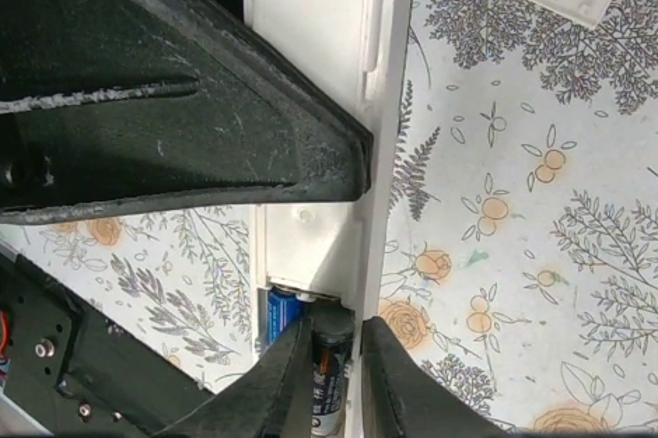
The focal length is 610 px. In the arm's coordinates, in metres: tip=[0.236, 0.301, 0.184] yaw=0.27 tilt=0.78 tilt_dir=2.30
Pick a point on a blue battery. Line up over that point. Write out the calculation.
Blue battery: at (283, 301)
Going straight down, the gripper lands at: (337, 330)
Gap right in the picture ≈ -0.010 m
Gap up in the picture ≈ 0.009 m
Picture right, in the arm's axes = (cos(yaw), sin(yaw)) = (cos(0.27), sin(0.27)) = (0.964, 0.267)
Picture up, in the arm's axes = (-sin(yaw), cos(yaw)) = (-0.267, 0.964)
Move = gap right * picture right + gap up * picture up = -0.010 * (0.964, 0.267) + 0.009 * (-0.267, 0.964) = (-0.012, 0.006) m
New position = tip + move = (0.236, 0.301) + (-0.012, 0.006) = (0.224, 0.307) m
Length of the move = sqrt((-0.012)^2 + 0.006^2) = 0.013 m
Lined up before moving (within 0.02 m)? 0.013 < 0.02, so yes
